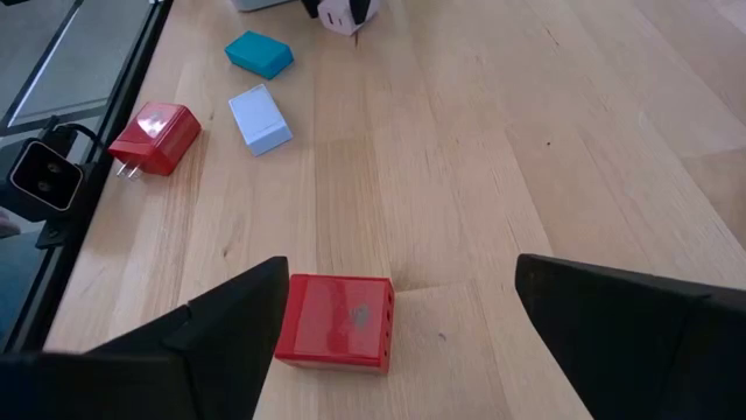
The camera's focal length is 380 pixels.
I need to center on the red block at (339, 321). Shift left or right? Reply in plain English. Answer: Aligning the TCP with the red block at (339, 321) requires a shift to the left.
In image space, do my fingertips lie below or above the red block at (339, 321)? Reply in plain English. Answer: The fingertips appear above the red block at (339, 321) in the image.
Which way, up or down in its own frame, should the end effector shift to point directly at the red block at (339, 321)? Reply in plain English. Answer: In the gripper's frame, pointing straight at the red block at (339, 321) requires the gripper to move down.
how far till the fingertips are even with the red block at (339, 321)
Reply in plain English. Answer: The approach depth from the fingertips to the red block at (339, 321) is about 63 mm.
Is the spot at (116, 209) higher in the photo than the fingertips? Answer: Yes.
